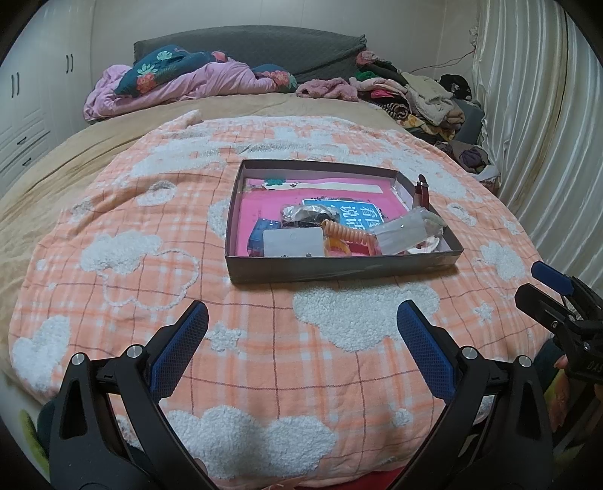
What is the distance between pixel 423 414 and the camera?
157 mm

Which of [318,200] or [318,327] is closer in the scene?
[318,327]

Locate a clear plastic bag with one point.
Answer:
(405, 236)

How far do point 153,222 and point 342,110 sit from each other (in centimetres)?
108.0

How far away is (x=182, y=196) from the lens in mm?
335

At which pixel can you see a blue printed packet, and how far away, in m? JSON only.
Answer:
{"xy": [354, 215], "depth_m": 0.342}

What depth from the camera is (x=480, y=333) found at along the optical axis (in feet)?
0.692

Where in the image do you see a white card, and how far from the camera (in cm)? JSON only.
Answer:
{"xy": [292, 243], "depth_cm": 24.2}

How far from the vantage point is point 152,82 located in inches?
36.92

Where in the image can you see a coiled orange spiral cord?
(341, 234)

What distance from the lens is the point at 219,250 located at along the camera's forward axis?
0.878 feet

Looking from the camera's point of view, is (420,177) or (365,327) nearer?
(365,327)

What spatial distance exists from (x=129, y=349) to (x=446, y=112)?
2026 millimetres

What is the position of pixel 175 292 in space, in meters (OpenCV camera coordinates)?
(-0.132, 0.055, 0.214)

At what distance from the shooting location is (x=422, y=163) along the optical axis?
59.5cm

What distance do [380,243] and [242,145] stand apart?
39.6 cm

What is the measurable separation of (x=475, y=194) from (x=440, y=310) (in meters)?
0.442

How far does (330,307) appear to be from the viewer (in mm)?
233

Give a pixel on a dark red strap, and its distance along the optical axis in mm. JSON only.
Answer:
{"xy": [424, 194], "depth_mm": 327}

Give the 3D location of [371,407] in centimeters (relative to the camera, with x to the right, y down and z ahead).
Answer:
(6.3, 15.1, 16.3)

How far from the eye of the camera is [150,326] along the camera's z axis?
7.22 inches
